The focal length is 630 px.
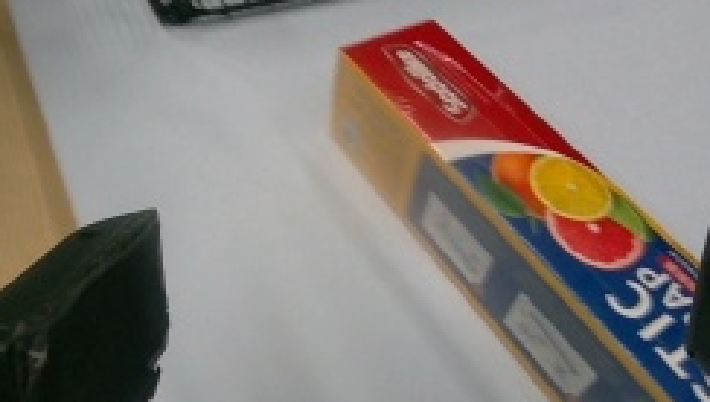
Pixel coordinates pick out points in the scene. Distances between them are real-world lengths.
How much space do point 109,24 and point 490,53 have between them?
0.211 meters

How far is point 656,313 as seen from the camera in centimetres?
19.7

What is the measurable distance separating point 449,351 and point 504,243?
0.050m

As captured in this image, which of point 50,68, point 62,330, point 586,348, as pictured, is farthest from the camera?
point 50,68

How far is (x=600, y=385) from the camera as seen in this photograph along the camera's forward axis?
0.203 meters

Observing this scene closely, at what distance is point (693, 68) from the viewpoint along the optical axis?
378 mm

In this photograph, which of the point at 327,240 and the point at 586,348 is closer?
the point at 586,348

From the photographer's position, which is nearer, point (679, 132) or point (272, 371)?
point (272, 371)

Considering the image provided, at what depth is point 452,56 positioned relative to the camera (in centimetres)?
27.0

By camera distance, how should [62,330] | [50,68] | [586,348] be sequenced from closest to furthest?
[62,330]
[586,348]
[50,68]

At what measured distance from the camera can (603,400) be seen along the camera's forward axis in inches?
8.07

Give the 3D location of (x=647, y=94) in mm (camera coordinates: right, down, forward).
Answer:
(166, -60, 356)

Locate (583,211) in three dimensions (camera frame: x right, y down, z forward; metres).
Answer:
(0.080, 0.004, 0.221)

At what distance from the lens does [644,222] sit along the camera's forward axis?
0.220 metres

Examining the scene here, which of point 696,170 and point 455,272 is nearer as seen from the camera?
point 455,272

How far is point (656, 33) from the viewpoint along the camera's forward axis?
0.397m

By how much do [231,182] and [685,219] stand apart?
0.213 meters

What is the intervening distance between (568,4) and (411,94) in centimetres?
21.0

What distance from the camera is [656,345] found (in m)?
0.190

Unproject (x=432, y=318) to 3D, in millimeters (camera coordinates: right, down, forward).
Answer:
(31, 47, 248)

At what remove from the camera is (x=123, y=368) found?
7.8 cm

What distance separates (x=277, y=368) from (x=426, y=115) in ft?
0.362

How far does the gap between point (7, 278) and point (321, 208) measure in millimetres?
129
